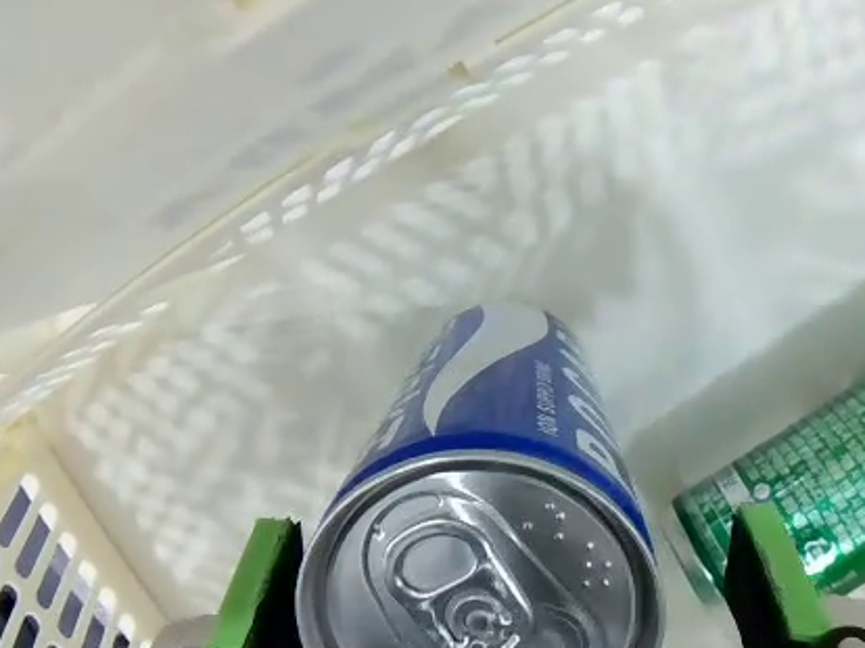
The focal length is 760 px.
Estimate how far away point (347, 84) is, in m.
0.092
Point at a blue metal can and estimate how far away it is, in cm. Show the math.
Pixel: (479, 577)
Opposite edges: (340, 490), (656, 585)
Size in the image = √((656 - 340)² + (585 - 490)²) = 330 px
Physical size ≈ 4.6 cm
Depth = focal length × physical size / size in the image = 760 × 4.6 / 330 = 10.6 cm
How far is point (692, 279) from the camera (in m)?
0.220
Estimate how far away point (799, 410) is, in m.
0.228
